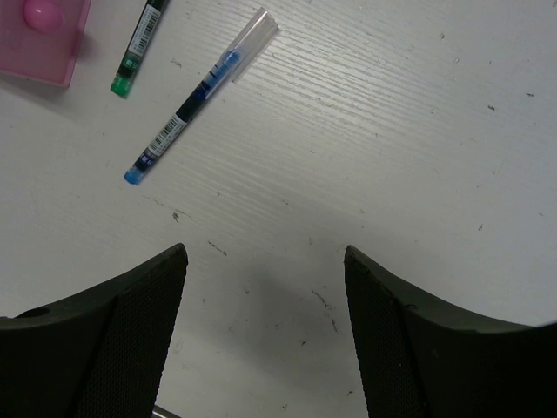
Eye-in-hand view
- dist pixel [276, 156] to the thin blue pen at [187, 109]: 0.064 metres
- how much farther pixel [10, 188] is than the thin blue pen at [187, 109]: 0.035 metres
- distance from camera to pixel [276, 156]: 0.224 metres
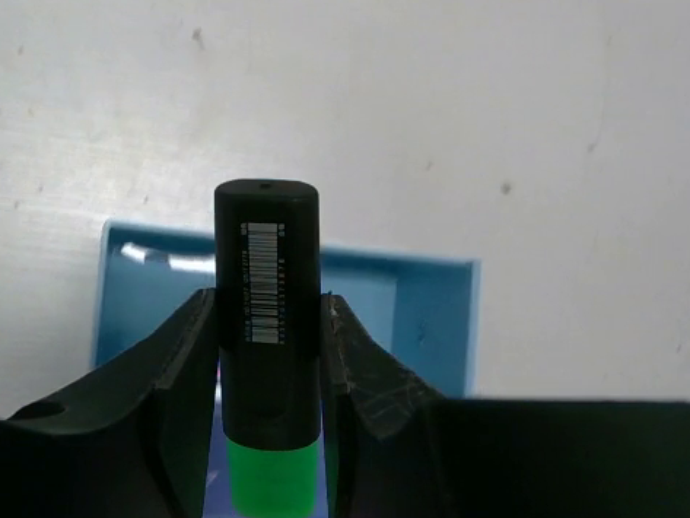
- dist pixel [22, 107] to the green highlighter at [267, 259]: 0.207 metres
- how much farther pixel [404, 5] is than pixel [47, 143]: 0.075 metres
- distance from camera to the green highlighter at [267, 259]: 0.131 metres
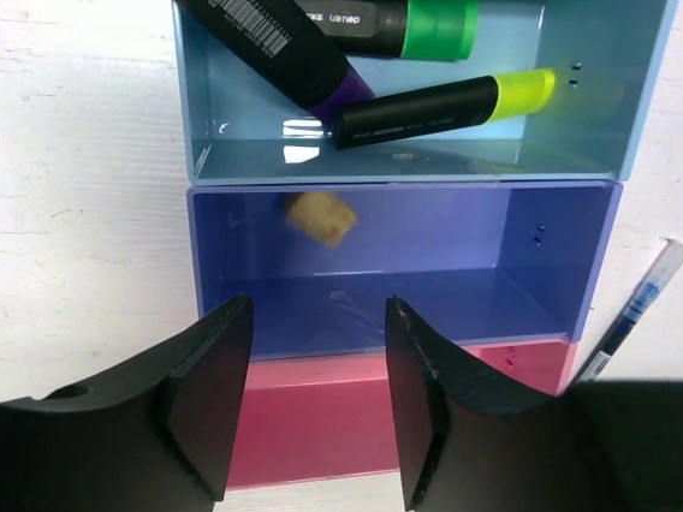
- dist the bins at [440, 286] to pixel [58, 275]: 0.201 metres
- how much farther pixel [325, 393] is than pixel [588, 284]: 0.083 metres
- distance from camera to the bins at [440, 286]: 0.256 metres
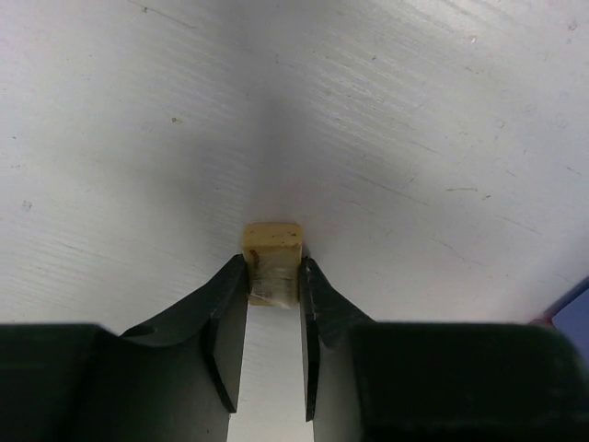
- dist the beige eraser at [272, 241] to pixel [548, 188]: 0.100 metres
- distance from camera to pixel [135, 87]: 0.112 metres
